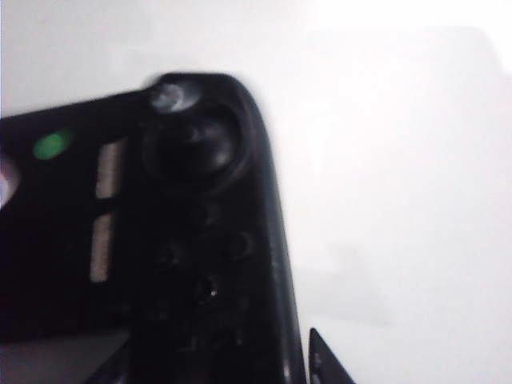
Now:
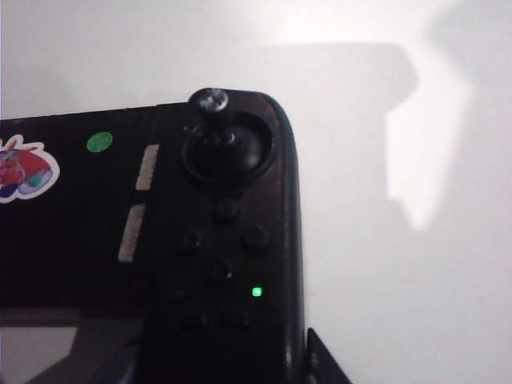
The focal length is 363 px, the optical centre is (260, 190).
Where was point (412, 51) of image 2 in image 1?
out of view
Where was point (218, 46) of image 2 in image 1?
out of view
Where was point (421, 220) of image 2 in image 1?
out of view
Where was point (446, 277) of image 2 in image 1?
out of view
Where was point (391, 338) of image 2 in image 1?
out of view
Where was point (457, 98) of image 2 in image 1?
out of view
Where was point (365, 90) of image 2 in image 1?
out of view
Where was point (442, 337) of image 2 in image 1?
out of view
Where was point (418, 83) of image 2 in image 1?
out of view
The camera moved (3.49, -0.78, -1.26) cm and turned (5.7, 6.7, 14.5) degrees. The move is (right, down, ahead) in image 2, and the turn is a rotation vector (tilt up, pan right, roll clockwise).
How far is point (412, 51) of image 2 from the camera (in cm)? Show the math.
Same point in image 1: out of view, so can't triangulate
Depth by eye: about 17.0 cm
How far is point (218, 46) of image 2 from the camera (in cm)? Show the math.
Same point in image 1: out of view, so can't triangulate
Depth by eye: about 19.2 cm
